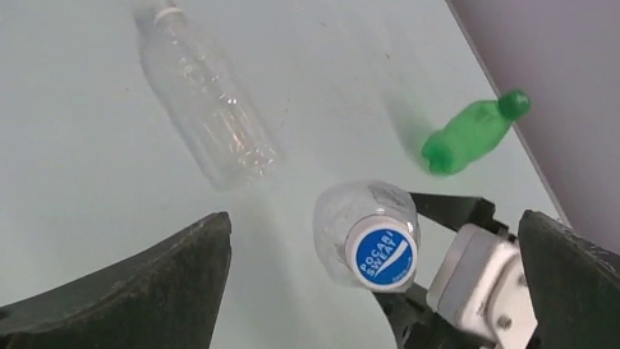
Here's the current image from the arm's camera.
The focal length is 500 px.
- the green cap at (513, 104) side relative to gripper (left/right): right
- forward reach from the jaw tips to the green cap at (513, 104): 12.4 in
